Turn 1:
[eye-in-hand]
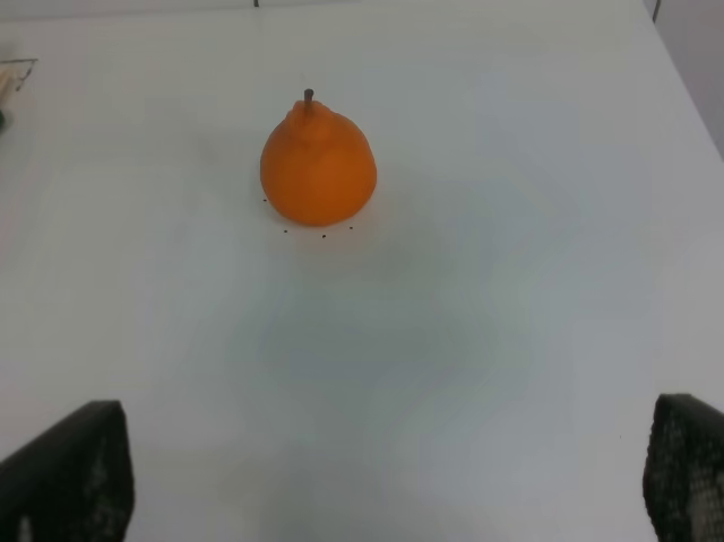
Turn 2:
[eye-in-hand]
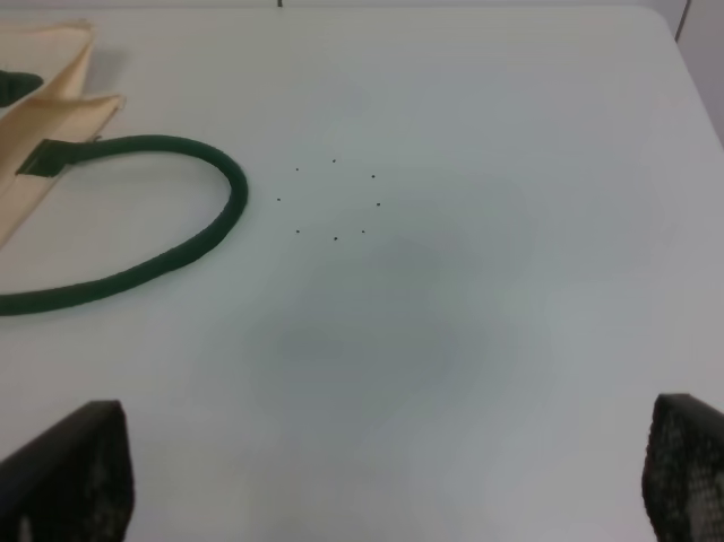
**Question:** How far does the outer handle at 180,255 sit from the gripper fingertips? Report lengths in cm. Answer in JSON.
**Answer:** {"value_cm": 38}

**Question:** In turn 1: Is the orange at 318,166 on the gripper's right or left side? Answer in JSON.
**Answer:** {"value": "left"}

